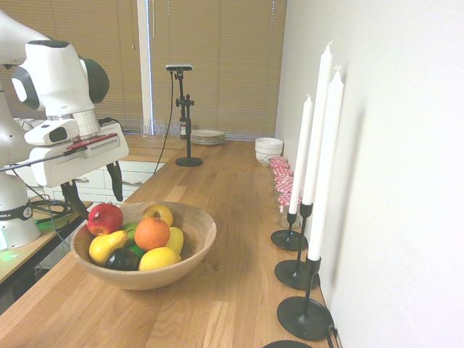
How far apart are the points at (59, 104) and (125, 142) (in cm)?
16.4
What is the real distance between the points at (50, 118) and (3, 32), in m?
0.293
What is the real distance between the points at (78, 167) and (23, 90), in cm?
17.1
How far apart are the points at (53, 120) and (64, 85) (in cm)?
7.0
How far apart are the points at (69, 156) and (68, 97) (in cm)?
11.2
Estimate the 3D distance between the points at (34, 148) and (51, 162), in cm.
3.9
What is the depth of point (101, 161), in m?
0.616
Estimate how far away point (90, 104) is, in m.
0.560
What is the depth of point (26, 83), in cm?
52.9
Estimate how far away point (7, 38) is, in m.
0.646
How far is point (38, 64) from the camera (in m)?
0.496
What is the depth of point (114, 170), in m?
0.655
